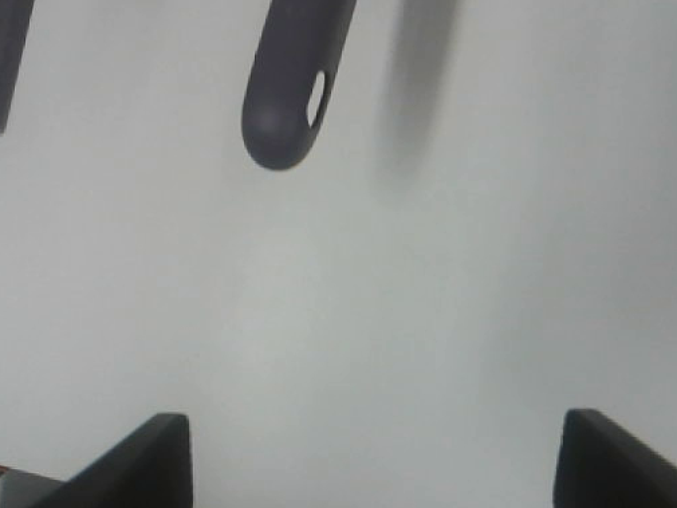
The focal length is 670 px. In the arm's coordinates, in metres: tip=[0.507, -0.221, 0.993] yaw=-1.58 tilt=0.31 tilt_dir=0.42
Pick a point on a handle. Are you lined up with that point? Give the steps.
Handle: at (304, 34)
Going straight down, the gripper lands at: (422, 304)
Gap right in the image ≈ -0.038 m
Gap up in the image ≈ 0.111 m
Image right, in the arm's axes = (cos(yaw), sin(yaw)) = (cos(-1.58), sin(-1.58)) = (-0.009, -1.000)
Image up, in the arm's axes = (-sin(yaw), cos(yaw)) = (1.000, -0.009)
Move = gap right · image right + gap up · image up = -0.038 · (-0.009, -1.000) + 0.111 · (1.000, -0.009) = (0.111, 0.037) m
Target = tip + move = (0.507, -0.221) + (0.111, 0.037) = (0.618, -0.184) m
Distance to move = √(0.111² + 0.037²) = 0.117 m
Lined up (within 0.02 m)? 0.117 ≥ 0.02, so no
